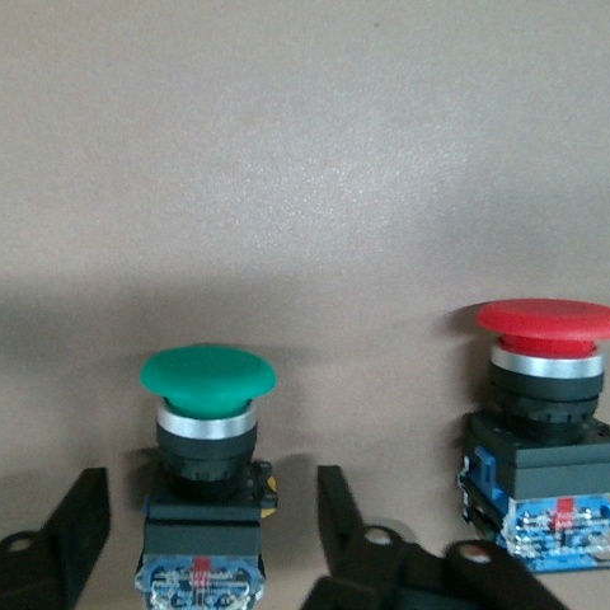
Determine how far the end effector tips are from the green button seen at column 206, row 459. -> 0.038 metres
